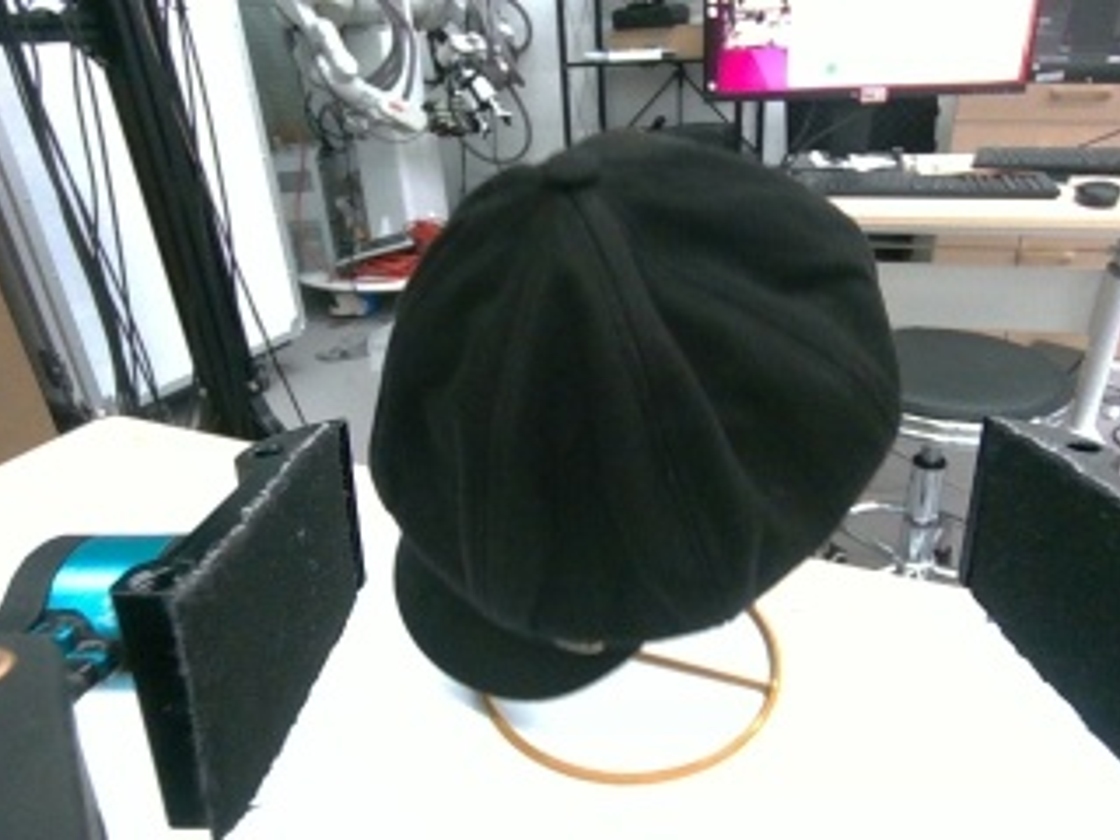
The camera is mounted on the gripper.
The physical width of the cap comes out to 0.20 metres.
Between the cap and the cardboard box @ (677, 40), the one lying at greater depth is the cardboard box.
